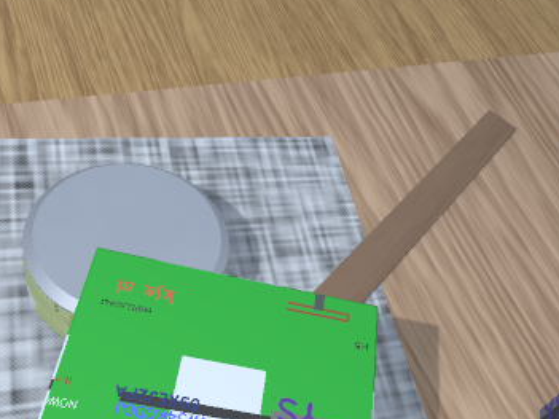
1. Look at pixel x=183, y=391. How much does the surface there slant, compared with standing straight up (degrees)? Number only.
90
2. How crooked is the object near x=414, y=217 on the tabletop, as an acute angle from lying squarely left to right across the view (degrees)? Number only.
51
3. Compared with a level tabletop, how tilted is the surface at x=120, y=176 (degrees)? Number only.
0
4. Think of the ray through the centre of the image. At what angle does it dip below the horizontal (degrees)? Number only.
50
